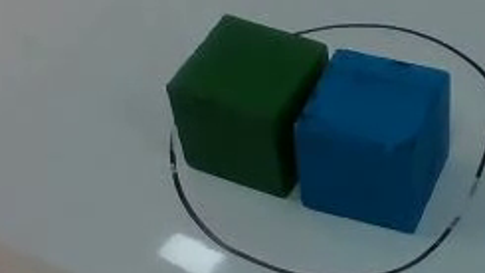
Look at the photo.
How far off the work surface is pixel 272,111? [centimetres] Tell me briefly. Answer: Its height is 5.3 centimeters.
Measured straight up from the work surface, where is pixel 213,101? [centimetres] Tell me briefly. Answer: It's 5.2 centimeters up.
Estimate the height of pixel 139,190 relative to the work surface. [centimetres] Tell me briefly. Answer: Its height is 0.0 centimeters.
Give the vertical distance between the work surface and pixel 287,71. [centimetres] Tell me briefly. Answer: Its height is 5.4 centimeters.
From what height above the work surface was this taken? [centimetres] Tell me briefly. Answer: It's 38.1 centimeters up.
